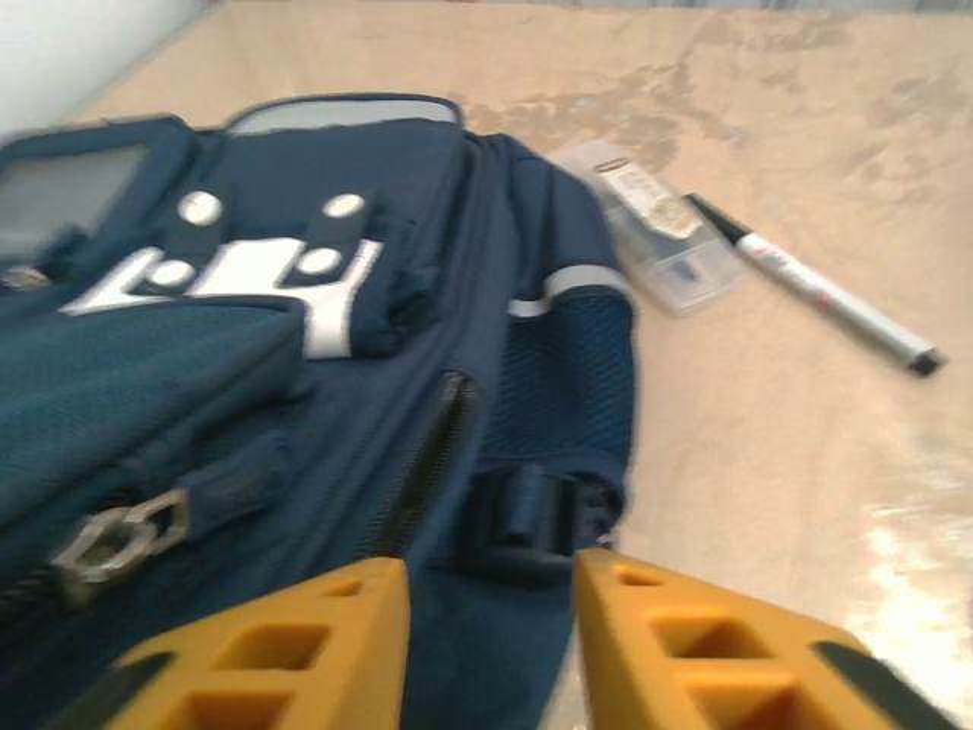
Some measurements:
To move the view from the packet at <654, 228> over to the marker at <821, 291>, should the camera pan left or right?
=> Right
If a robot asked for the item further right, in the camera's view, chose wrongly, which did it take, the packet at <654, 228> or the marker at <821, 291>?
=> The packet
